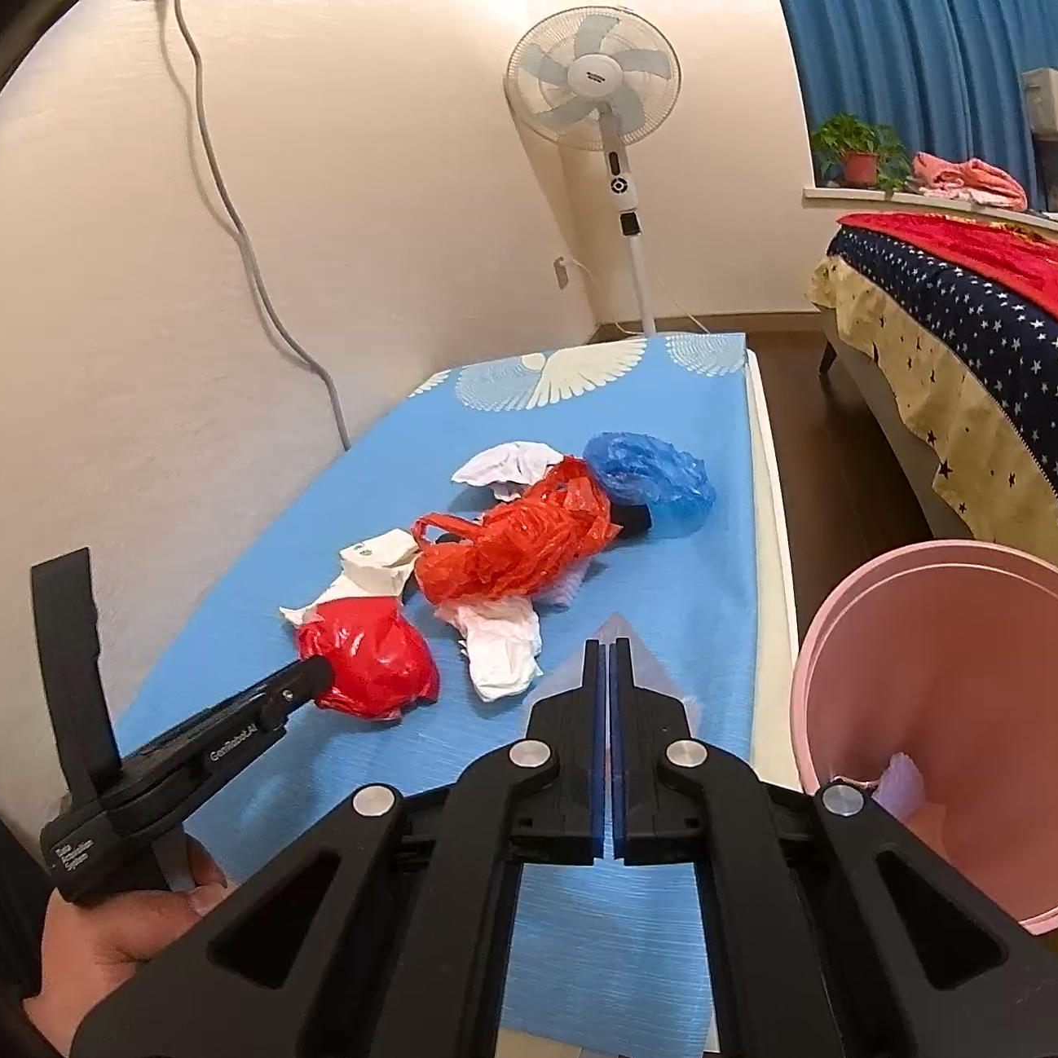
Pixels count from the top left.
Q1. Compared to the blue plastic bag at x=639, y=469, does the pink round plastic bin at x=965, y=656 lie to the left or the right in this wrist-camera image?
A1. right

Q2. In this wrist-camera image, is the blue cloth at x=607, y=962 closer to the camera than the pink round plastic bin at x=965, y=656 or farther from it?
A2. closer

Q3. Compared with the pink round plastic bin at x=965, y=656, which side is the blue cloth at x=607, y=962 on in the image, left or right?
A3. left

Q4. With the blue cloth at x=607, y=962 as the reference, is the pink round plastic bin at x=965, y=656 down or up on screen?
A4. up

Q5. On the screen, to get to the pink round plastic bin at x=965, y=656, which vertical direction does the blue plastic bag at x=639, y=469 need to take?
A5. down

